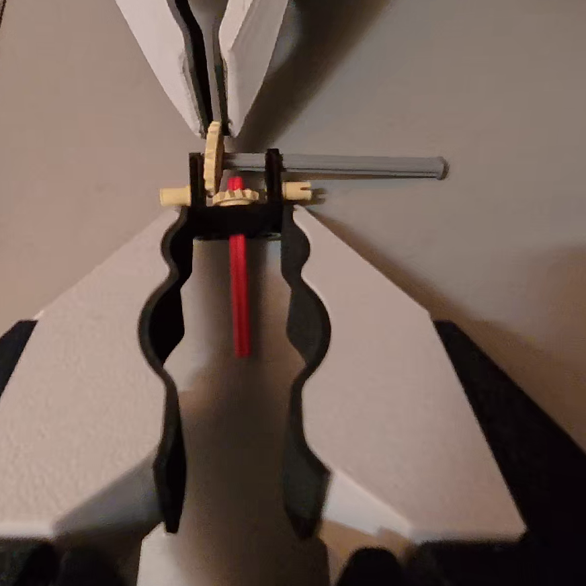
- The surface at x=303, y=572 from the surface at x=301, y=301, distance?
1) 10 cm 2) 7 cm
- 2
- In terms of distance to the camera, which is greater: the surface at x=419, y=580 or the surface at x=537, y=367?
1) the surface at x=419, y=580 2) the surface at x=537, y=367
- 2
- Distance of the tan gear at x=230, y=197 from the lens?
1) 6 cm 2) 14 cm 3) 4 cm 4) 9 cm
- 2
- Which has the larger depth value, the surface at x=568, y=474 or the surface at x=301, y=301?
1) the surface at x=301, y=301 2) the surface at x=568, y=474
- 1
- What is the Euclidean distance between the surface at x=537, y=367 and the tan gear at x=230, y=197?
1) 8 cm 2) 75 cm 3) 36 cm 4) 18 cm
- 1
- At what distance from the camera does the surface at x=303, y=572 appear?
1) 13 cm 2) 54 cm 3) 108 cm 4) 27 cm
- 1
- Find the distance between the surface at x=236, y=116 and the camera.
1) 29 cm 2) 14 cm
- 2
